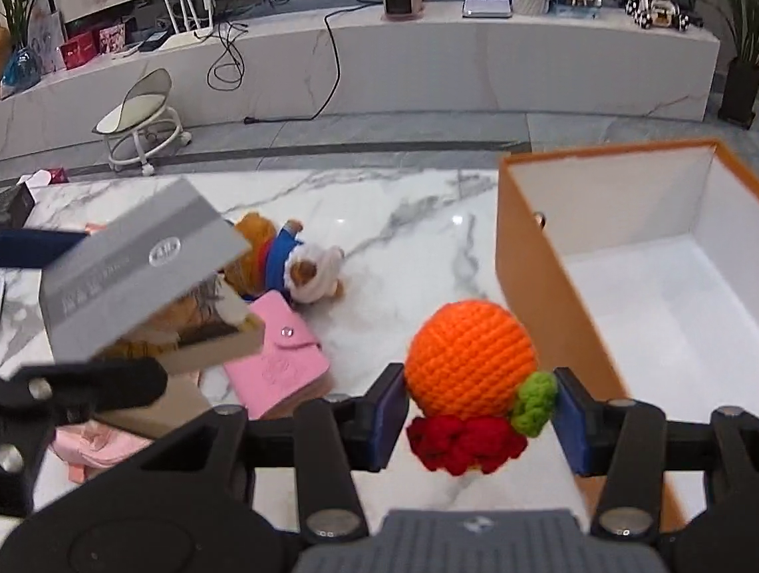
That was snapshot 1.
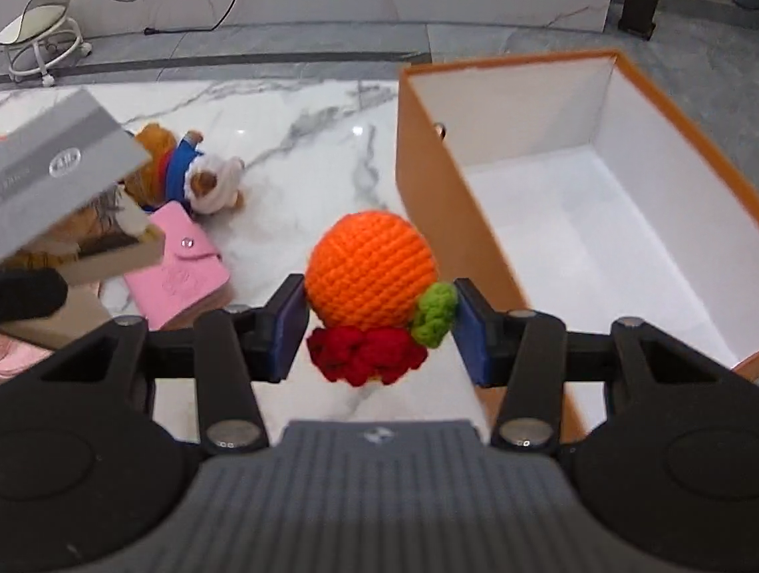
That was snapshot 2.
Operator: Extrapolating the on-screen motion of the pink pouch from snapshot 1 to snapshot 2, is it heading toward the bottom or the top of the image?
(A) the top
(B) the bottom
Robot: (A)
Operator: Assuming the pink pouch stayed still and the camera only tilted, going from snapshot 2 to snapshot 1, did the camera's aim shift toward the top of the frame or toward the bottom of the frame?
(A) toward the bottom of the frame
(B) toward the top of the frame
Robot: (B)
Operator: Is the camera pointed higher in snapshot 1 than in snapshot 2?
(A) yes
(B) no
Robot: (A)
